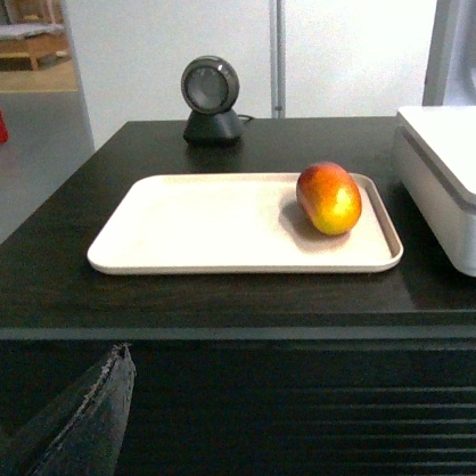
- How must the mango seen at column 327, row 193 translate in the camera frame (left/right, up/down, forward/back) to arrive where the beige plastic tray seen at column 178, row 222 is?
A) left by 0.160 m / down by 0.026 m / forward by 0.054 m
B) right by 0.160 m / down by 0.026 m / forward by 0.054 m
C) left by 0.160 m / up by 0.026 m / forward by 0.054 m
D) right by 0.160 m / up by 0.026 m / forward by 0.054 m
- A
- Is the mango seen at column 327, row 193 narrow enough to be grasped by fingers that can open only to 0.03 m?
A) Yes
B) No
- B
